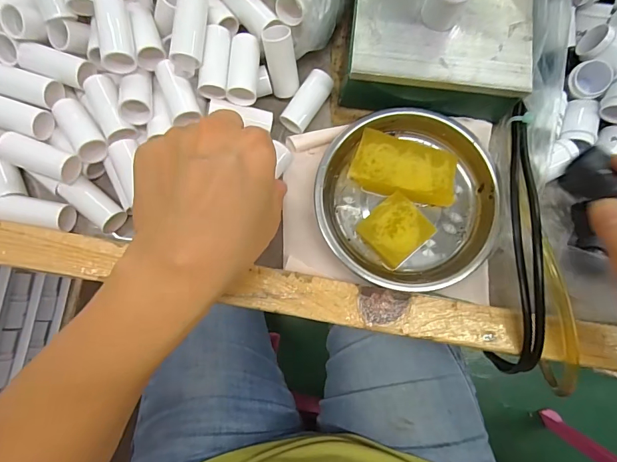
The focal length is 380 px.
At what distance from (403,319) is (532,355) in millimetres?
83

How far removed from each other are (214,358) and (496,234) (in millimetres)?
305

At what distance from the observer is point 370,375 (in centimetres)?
37.7

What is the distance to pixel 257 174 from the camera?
0.202 m

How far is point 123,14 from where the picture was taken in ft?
0.841

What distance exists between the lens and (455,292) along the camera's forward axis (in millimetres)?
280

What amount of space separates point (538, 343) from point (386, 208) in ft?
0.425

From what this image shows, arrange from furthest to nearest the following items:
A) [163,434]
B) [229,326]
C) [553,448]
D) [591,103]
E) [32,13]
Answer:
[553,448], [229,326], [163,434], [591,103], [32,13]

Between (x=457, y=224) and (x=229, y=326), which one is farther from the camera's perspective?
(x=229, y=326)

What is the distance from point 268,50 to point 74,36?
0.443 ft

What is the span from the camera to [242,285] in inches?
10.10

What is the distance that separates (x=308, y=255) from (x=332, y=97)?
12.9 centimetres

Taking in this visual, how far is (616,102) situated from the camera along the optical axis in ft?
0.866

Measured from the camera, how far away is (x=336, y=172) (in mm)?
289

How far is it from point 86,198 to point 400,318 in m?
0.236

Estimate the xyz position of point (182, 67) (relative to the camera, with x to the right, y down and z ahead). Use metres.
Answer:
(-0.085, -0.110, 0.258)

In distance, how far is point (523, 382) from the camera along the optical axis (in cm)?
85.4

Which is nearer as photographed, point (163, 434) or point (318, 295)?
point (318, 295)

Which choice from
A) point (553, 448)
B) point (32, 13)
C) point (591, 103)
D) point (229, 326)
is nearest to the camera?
point (32, 13)

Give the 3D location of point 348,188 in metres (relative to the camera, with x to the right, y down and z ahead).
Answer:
(0.030, -0.032, 0.290)

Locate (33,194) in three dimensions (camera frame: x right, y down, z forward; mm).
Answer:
(-205, -27, 286)

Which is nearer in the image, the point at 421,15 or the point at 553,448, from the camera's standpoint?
the point at 421,15

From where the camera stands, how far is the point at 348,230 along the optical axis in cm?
28.4
